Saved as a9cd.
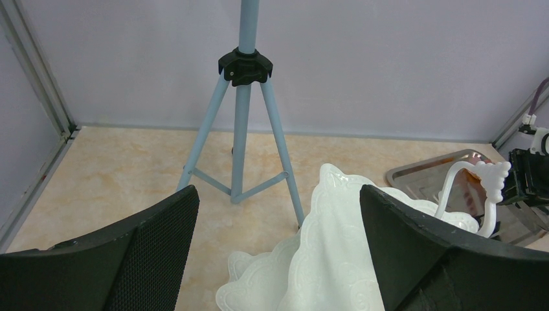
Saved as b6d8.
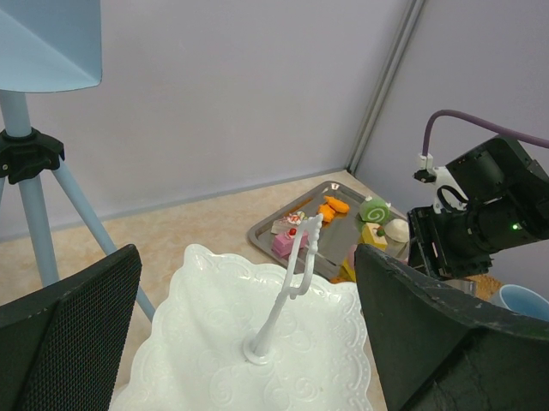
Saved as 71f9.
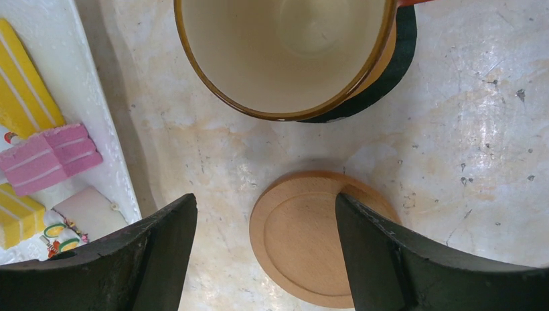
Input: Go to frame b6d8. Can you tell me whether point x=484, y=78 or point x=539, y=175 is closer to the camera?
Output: Point x=539, y=175
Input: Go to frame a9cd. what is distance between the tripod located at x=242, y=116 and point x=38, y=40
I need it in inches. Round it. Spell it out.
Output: Eighteen inches
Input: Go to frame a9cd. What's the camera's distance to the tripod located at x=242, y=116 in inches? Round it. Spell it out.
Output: Fifteen inches
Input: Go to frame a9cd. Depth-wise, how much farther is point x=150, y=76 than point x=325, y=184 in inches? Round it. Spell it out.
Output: Thirteen inches
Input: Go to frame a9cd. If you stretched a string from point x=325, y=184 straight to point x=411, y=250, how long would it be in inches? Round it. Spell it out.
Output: Six inches
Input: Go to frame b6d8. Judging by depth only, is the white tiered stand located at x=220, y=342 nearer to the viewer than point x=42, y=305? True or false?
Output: False
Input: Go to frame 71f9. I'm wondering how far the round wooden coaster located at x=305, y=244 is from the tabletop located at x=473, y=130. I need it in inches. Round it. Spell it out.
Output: Four inches
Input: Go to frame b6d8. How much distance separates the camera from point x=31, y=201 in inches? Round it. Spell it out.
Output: Thirteen inches
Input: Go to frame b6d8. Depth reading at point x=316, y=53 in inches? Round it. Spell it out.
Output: Thirty inches
